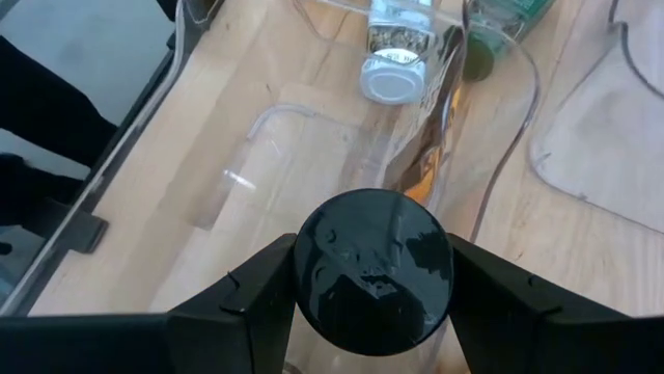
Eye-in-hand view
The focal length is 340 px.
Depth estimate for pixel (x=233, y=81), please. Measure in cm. Around 27.2 cm.
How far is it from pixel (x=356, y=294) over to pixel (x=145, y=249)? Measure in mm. About 202 mm, straight-line.
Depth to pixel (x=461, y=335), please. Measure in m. Depth: 0.087 m.
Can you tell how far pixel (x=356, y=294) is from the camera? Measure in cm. Roughly 8.2 cm.
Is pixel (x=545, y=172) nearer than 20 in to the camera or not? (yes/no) yes
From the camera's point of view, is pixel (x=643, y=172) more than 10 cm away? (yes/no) yes
